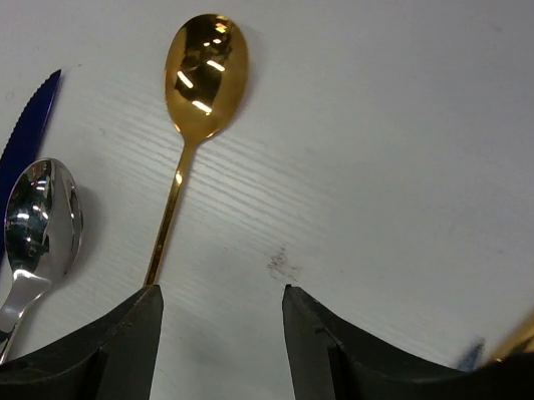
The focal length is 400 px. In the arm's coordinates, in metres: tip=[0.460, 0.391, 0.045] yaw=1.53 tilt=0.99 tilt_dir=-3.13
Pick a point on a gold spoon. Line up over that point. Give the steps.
Gold spoon: at (206, 76)
Where the gripper would land: (227, 293)
Gap right in the image ≈ -0.006 m
Gap up in the image ≈ 0.095 m
Image right, in the arm's axes = (cos(yaw), sin(yaw)) = (cos(1.53), sin(1.53)) = (0.041, 0.999)
Image up, in the arm's axes = (-sin(yaw), cos(yaw)) = (-0.999, 0.041)
Move = gap right × image right + gap up × image up = -0.006 × (0.041, 0.999) + 0.095 × (-0.999, 0.041) = (-0.095, -0.002) m
Target = tip + move = (0.460, 0.391) + (-0.095, -0.002) = (0.365, 0.389) m
Length of the move = √((-0.095)² + (-0.002)²) = 0.095 m
Lined up already (within 0.02 m)? 0.095 ≥ 0.02, so no
